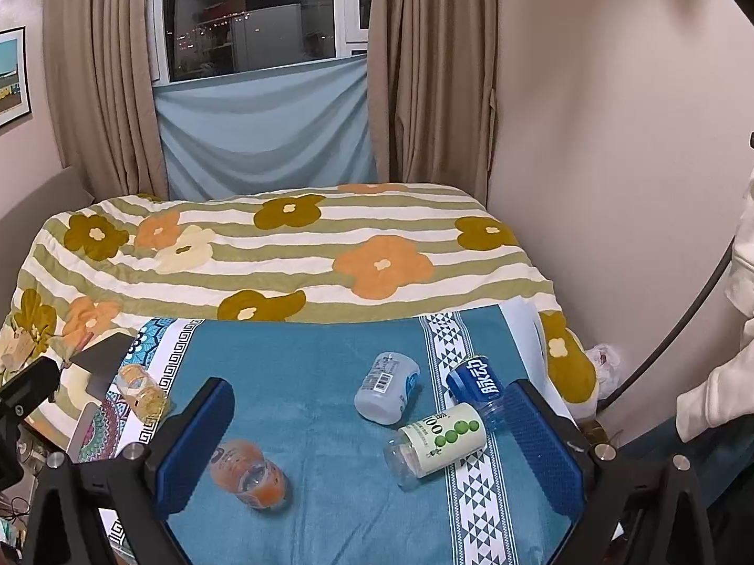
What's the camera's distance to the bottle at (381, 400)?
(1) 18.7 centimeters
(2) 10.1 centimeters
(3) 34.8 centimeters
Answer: (3) 34.8 centimeters
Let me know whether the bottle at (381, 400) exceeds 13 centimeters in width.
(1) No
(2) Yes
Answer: (1) No
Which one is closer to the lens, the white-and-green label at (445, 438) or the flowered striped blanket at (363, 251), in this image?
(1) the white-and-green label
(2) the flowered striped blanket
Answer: (1) the white-and-green label
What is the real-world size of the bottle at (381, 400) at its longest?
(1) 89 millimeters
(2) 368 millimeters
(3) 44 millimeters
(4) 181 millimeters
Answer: (1) 89 millimeters
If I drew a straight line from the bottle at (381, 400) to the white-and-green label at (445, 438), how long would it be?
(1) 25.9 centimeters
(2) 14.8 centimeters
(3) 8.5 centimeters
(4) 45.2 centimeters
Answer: (3) 8.5 centimeters
